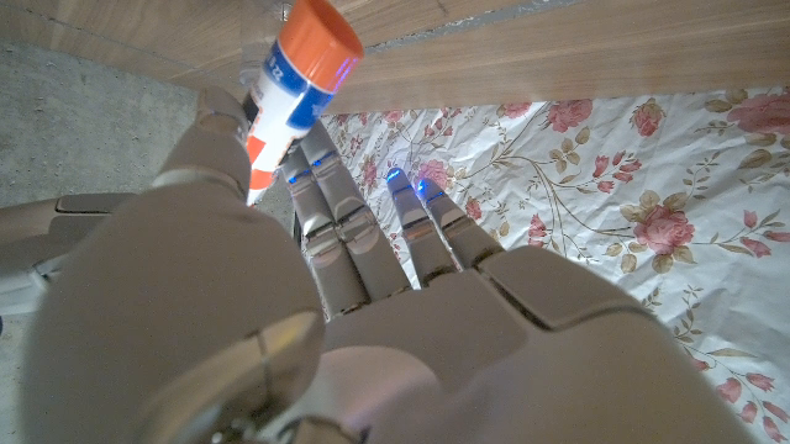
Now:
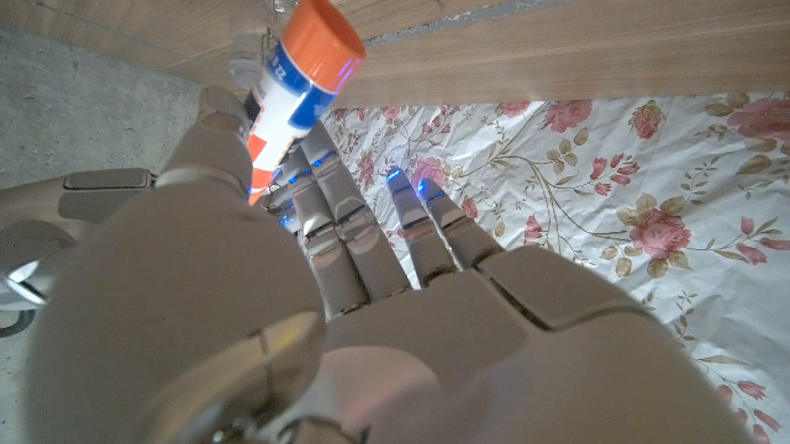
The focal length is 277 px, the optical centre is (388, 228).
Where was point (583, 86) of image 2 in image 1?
[583, 86]
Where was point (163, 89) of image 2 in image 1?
[168, 99]
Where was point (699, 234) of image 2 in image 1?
[702, 229]
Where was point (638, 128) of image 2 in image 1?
[639, 126]
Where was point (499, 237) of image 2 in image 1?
[503, 237]
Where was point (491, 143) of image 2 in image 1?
[494, 144]
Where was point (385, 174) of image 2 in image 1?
[387, 176]
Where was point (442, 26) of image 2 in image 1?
[445, 31]
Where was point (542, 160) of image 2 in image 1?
[544, 160]
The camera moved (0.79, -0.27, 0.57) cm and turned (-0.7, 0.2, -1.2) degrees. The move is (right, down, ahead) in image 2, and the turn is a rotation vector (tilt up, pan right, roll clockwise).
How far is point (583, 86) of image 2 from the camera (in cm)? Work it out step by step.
In image 1: (583, 86)
Lens distortion: small, but non-square pixels can throw off triangulation
Depth ≈ 38.5 cm
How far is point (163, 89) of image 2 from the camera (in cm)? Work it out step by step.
In image 1: (168, 99)
Lens distortion: small, but non-square pixels can throw off triangulation
Depth ≈ 71.3 cm
